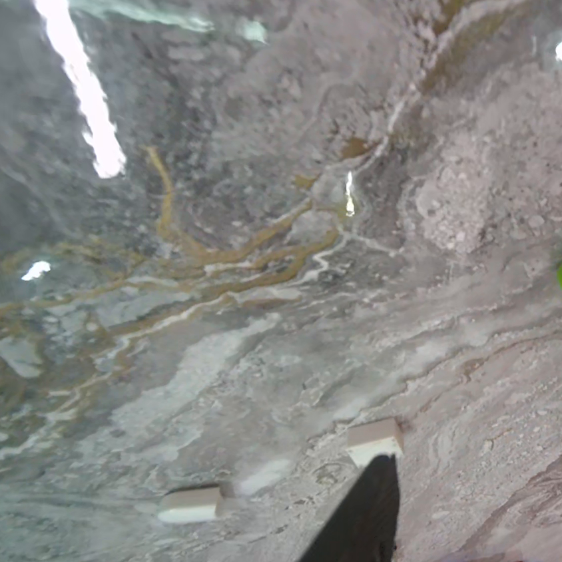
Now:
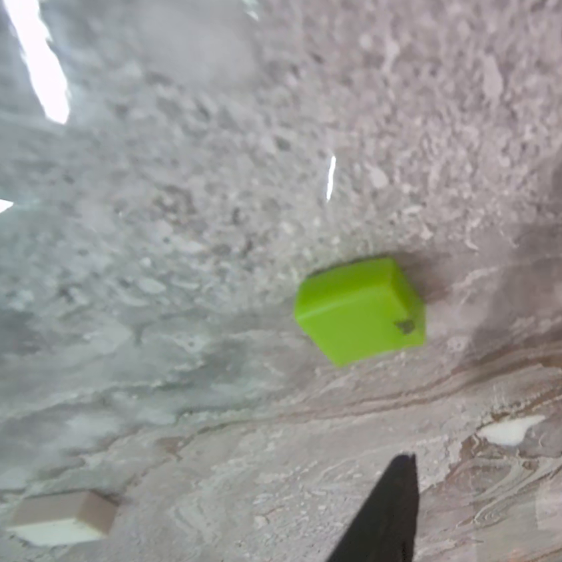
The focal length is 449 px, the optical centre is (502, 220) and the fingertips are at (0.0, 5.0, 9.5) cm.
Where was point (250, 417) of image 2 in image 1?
[534, 335]
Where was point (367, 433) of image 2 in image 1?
out of view
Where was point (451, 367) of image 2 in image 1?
out of view
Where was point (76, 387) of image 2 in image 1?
[441, 315]
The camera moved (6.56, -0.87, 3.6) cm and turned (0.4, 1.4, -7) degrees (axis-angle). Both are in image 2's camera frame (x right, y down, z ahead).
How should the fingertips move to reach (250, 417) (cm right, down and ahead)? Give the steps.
Same point in image 1: (534, 335)
Lens distortion: small
Corrected for the turn = (534, 335) rotated by (-0.4, -1.4, 7) degrees = (509, 341)
Parallax in x = 509 - 250 = 259 px
Pixels from centre = 509 - 502 = 7 px
Depth = (focal length * move right - pixels from centre * move ahead) / parallax = (449 * 6.56 - 7 * 3.6) / 259 = (2945.44 - 25.2) / 259 = 2920.24 / 259 = 11.3 cm
Right of the camera ≈ -6.4 cm
Down from the camera ≈ 4.7 cm
From the fingertips = (right, down, depth) - fingertips = (-6.4, 4.7, 11.3) - (0.0, 5.0, 9.5) = (-6.4, -0.3, 1.8) cm
Would closing now pinch that exact spot? no
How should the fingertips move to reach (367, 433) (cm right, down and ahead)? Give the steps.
Same point in image 1: out of view, so can't triangulate
Estimated depth ≈ 12.7 cm
Right of the camera ≈ -3.8 cm
Down from the camera ≈ 5.7 cm
From the fingertips = (right, down, depth) - fingertips = (-3.8, 5.7, 12.7) - (0.0, 5.0, 9.5) = (-3.8, 0.7, 3.2) cm
Would closing now pinch that exact spot? no
